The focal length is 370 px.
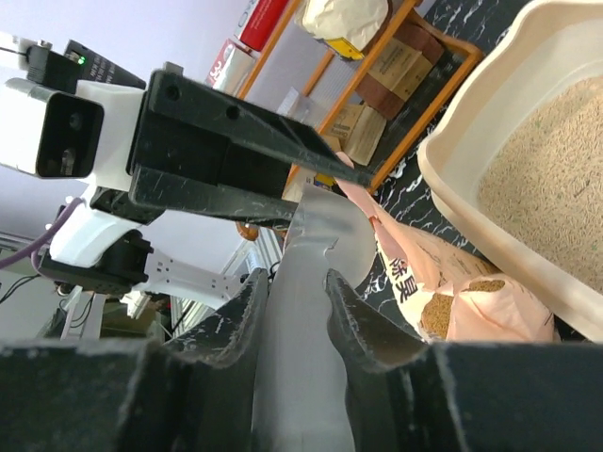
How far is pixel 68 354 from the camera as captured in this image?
0.110ft

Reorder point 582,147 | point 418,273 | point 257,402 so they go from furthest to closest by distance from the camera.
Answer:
1. point 582,147
2. point 418,273
3. point 257,402

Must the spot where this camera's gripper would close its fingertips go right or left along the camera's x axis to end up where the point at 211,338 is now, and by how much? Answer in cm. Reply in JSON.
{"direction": "left", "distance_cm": 1.9}

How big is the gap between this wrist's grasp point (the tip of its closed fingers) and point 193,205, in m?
0.090

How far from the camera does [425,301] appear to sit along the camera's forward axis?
317 millimetres

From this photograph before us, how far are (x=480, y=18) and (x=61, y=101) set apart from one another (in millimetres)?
695

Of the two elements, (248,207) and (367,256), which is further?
(248,207)

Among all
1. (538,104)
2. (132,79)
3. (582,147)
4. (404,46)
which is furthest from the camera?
(404,46)

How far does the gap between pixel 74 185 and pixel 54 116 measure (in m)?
0.777

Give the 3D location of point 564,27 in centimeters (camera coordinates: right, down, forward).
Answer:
(29.9, -23.3, 42.1)

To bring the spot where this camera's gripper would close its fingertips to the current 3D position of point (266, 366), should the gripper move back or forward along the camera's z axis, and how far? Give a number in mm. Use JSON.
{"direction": "back", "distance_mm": 43}

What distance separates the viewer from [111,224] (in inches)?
14.69

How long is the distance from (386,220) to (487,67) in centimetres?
25.1

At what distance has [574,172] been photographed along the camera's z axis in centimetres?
42.6

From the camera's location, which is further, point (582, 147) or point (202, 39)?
point (202, 39)

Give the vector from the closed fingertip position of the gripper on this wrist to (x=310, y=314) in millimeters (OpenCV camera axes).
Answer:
(3, 9, -27)

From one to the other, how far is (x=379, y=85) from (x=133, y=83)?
0.516 m

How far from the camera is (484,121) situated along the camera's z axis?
0.493 m

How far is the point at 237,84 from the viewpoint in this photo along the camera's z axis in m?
0.589

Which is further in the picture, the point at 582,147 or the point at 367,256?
the point at 582,147

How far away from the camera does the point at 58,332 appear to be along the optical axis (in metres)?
0.748

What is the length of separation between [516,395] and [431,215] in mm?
590

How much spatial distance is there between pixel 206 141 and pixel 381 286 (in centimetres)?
47.6

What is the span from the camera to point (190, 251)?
102.0 cm

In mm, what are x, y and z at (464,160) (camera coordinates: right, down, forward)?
(222, -97, 510)

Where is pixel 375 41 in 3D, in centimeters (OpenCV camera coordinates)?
(11.0, -29.6, 57.6)

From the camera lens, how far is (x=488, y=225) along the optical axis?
1.184 ft
